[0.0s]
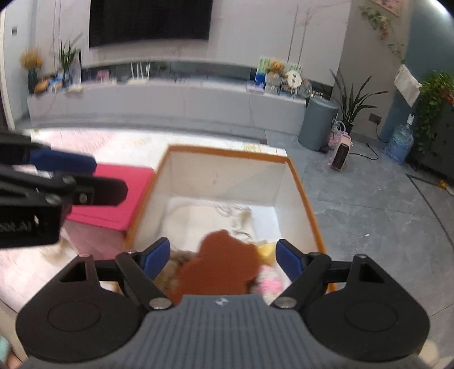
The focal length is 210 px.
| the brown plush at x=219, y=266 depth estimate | 0.21 m |
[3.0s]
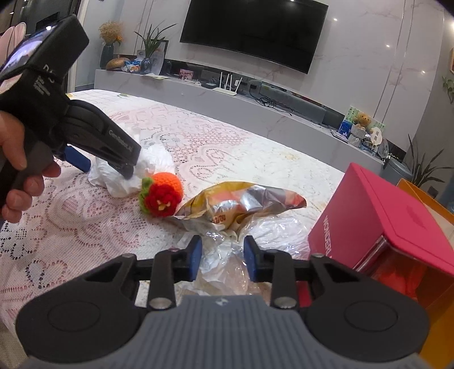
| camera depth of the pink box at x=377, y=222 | 0.10 m |
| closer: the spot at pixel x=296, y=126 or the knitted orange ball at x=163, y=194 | the knitted orange ball at x=163, y=194 |
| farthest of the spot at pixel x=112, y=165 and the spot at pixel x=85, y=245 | the spot at pixel x=112, y=165 |
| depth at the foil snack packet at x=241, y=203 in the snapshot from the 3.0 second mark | 0.17 m |
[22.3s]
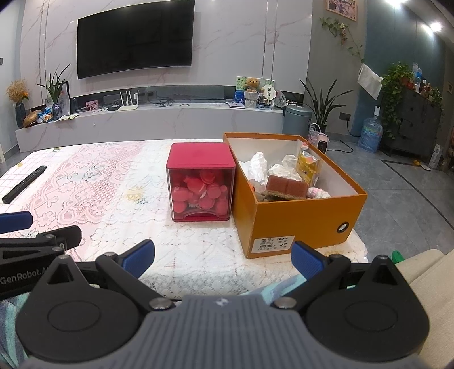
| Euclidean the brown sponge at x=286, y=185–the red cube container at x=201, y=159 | 0.15 m |
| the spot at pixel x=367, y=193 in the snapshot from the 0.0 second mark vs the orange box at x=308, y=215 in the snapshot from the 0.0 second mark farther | the spot at pixel x=367, y=193 in the snapshot from the 0.0 second mark |
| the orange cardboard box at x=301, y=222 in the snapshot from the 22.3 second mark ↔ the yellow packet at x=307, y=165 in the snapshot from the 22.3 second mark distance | 0.16 m |
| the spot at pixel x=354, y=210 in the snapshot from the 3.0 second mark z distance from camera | 0.14 m |
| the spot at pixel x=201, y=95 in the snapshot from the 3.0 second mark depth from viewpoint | 1.63 m |
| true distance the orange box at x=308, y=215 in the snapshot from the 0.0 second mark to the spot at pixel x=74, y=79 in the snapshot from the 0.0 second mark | 2.48 m |
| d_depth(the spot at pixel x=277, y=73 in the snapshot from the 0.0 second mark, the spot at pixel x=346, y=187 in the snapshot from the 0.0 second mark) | 0.28 m |
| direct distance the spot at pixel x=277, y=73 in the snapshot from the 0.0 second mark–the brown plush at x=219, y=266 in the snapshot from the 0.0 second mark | 1.75 m |
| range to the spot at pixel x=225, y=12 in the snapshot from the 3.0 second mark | 1.31 m |
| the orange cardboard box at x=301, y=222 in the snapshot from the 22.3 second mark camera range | 0.30 m |
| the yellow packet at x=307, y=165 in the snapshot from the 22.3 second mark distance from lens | 0.41 m |
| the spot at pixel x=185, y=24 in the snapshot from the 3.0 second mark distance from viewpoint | 1.46 m |
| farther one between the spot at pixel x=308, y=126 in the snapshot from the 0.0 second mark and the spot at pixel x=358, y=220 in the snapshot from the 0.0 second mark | the spot at pixel x=308, y=126 in the snapshot from the 0.0 second mark |
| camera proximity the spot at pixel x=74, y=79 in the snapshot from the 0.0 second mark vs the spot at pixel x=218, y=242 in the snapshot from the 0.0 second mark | the spot at pixel x=218, y=242 in the snapshot from the 0.0 second mark |
